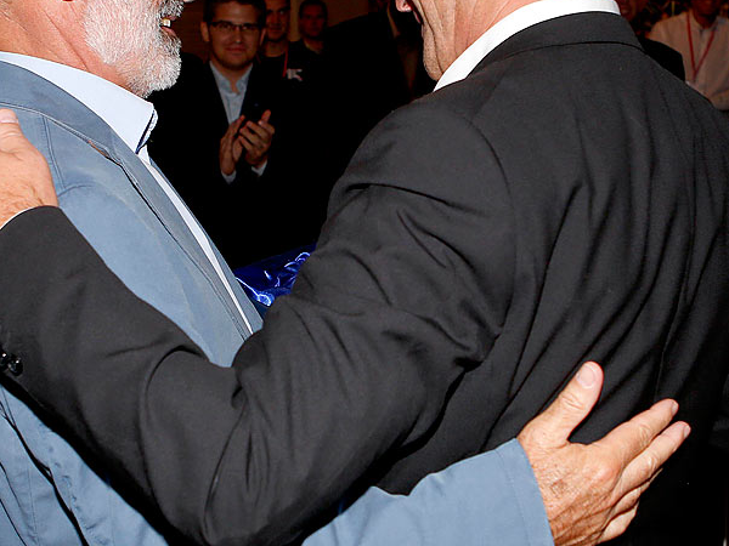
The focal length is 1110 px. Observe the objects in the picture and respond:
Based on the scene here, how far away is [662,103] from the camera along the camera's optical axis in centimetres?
109

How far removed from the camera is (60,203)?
41.7 inches

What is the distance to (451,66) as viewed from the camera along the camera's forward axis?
1.20m

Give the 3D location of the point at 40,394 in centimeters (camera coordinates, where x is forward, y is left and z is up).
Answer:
(89, 26, -10)

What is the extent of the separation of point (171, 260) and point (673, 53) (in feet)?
11.9

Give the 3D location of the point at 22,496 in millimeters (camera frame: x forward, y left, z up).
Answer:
(1087, 336, -220)

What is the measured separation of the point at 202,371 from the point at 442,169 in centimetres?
25

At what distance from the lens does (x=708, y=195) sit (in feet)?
3.64

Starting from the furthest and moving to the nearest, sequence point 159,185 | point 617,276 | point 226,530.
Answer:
point 159,185
point 617,276
point 226,530

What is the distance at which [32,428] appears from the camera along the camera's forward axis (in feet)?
3.31

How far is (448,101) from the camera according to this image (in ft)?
3.14

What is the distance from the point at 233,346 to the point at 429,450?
0.80 feet

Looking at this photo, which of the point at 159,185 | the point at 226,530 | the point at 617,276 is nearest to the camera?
the point at 226,530

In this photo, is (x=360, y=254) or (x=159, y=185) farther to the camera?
(x=159, y=185)

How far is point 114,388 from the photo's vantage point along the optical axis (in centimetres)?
84

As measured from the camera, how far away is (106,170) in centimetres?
112

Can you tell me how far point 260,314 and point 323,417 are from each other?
26.2 inches

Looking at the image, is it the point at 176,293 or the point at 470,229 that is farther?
the point at 176,293

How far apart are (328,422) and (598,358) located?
32cm

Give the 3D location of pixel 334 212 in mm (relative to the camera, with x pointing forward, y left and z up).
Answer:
(950, 26, 51)

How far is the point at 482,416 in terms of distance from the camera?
999mm

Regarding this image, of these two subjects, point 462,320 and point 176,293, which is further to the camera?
point 176,293

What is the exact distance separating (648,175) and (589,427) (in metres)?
0.24
